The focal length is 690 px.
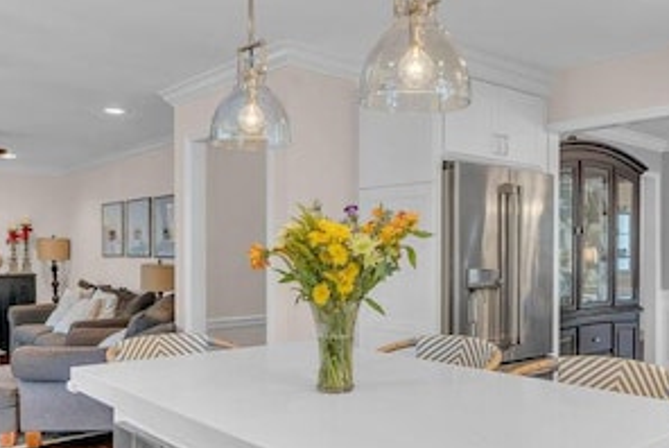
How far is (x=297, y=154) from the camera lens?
4186 millimetres

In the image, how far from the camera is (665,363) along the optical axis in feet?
21.8

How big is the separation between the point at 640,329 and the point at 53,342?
566 cm

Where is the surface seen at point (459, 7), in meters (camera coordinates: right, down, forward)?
(0.60, -1.01, 3.33)

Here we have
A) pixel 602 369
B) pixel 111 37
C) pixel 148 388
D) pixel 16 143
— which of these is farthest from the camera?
pixel 16 143

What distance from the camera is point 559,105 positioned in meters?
4.44

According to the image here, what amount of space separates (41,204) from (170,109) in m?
4.66

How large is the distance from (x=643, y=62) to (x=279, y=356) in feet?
9.34

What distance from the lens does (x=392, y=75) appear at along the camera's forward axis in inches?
75.5

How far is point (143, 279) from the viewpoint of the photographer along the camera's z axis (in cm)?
684

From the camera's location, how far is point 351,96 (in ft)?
14.1

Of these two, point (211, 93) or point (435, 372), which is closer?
point (435, 372)

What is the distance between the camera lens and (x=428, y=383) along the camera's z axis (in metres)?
2.01

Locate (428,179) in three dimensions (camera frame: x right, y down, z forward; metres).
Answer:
(0.52, -0.24, 3.84)

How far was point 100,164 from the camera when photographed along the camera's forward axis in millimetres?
9011

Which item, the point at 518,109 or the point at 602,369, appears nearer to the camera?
the point at 602,369

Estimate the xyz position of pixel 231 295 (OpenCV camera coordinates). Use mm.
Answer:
(-876, 623, 5967)

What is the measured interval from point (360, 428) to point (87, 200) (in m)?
8.64

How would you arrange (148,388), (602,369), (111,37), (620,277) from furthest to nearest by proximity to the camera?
(620,277)
(111,37)
(602,369)
(148,388)

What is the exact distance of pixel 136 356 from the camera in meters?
2.98

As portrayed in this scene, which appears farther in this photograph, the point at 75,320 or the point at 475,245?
the point at 75,320

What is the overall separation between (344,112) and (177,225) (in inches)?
61.6

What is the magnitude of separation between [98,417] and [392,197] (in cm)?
239
